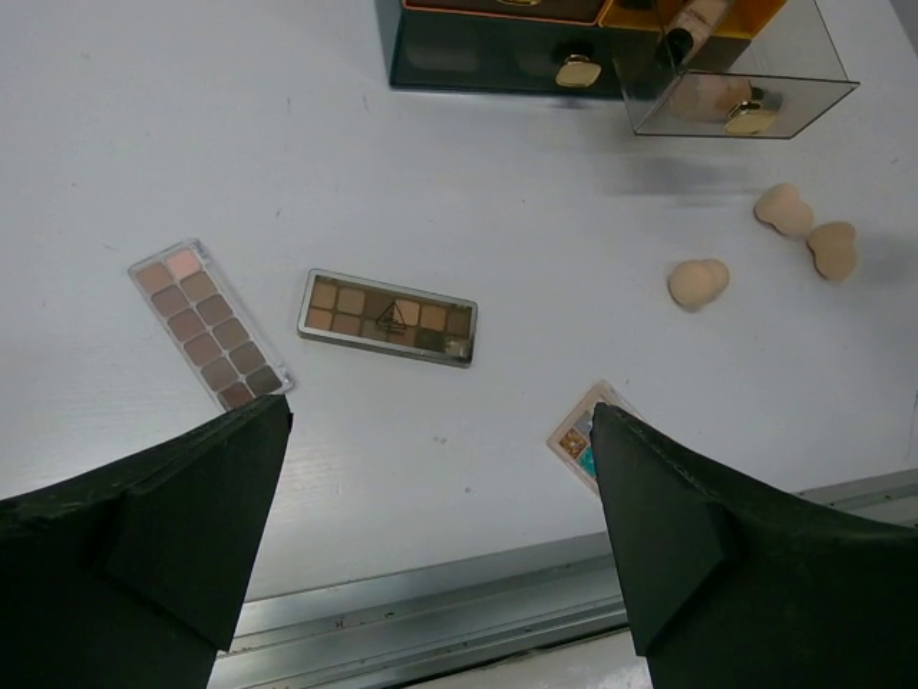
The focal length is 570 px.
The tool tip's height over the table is 25cm.
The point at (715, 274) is 3cm above the table.
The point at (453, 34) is 6cm above the table.
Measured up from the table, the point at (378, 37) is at 0cm.
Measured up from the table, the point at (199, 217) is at 0cm.
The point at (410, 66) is 3cm above the table.
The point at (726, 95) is 13cm above the table.
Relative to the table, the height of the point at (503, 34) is 7cm.
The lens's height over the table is 40cm.
